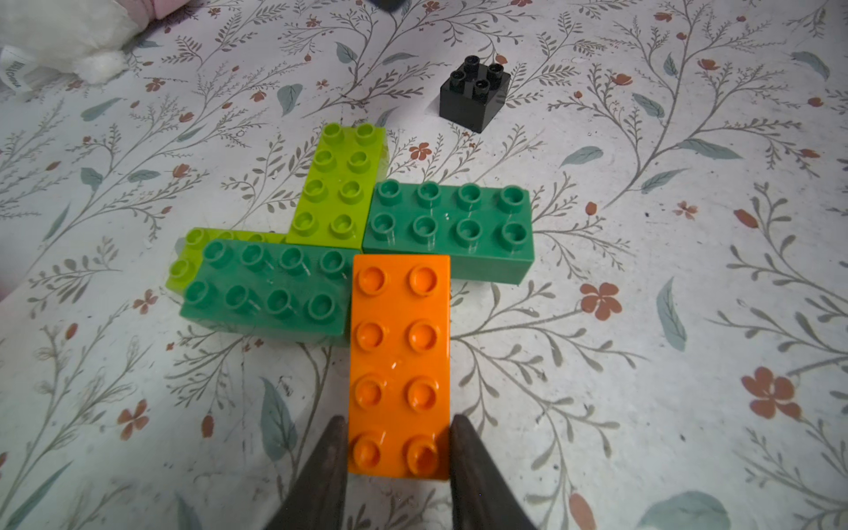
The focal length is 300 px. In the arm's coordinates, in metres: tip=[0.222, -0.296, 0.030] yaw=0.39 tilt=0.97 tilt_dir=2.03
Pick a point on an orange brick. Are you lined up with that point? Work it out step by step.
Orange brick: at (398, 350)
Where the gripper would land if lowered straight down: (403, 429)
Offset right in the image ≈ 0.000 m
Offset up in the image ≈ 0.019 m
Image right, in the arm's axes = (cos(yaw), sin(yaw)) = (cos(0.39), sin(0.39)) = (0.925, 0.380)
Image up, in the arm's axes = (-sin(yaw), cos(yaw)) = (-0.380, 0.925)
Move = offset right × image right + offset up × image up = 0.000 × (0.925, 0.380) + 0.019 × (-0.380, 0.925) = (-0.007, 0.018) m
New position = tip + move = (0.222, -0.296) + (-0.007, 0.018) = (0.215, -0.278) m
Length of the move = √((-0.007)² + 0.018²) = 0.019 m
Lined up (within 0.02 m)? 0.019 < 0.02, so yes
